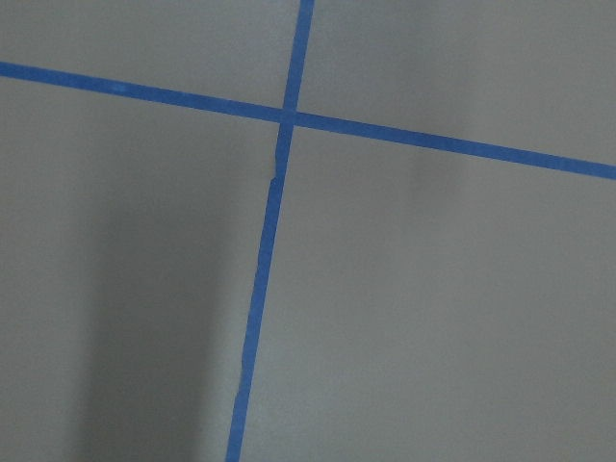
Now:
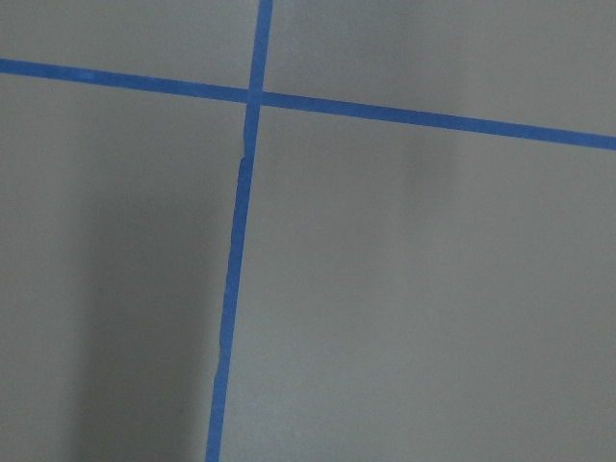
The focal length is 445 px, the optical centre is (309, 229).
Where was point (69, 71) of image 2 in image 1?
[101, 83]
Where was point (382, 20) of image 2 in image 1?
[420, 45]
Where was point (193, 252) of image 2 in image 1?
[219, 272]
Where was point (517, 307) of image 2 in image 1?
[543, 340]
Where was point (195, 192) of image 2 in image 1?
[224, 211]
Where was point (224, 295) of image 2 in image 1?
[248, 316]
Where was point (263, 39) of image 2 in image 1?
[299, 59]
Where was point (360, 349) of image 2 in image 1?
[383, 377]
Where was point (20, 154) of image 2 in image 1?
[47, 165]
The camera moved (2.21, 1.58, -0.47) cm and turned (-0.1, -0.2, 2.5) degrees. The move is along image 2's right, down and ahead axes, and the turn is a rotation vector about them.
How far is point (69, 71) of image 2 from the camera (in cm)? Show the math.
In image 1: (101, 83)
Lens distortion: small
With the camera's turn undone = (101, 83) rotated by (0.1, 0.2, -2.5) degrees = (97, 92)
Disparity in x = 97 - 69 = 28 px
Pixels from centre = 97 - 309 = -212 px
Depth = (focal length × move right - pixels from centre × move ahead) / disparity = (445 × 2.21 - (-212) × (-0.47)) / 28 = (983.45 - 99.64) / 28 = 883.81 / 28 = 31.6 cm
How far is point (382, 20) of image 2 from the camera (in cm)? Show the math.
In image 1: (420, 45)
Lens distortion: small
With the camera's turn undone = (420, 45) rotated by (0.1, 0.2, -2.5) degrees = (414, 39)
Disparity in x = 414 - 382 = 32 px
Pixels from centre = 414 - 309 = 105 px
Depth = (focal length × move right - pixels from centre × move ahead) / disparity = (445 × 2.21 - 105 × (-0.47)) / 32 = (983.45 - (-49.35)) / 32 = 1032.8 / 32 = 32.3 cm
